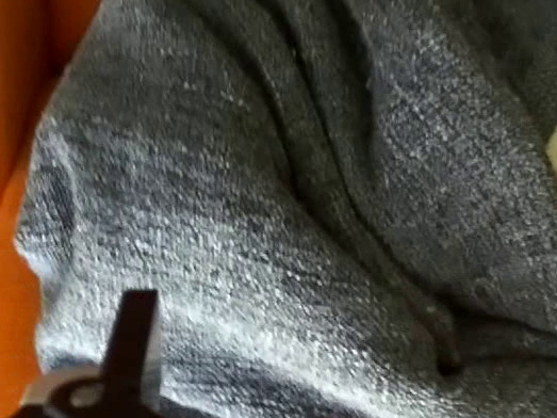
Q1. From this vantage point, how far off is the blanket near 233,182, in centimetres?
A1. 36.0

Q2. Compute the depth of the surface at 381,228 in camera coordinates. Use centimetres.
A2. 38.9

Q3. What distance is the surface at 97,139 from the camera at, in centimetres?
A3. 37.0

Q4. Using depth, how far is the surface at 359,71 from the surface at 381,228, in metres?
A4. 0.078

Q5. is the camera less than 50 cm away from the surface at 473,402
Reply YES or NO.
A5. YES

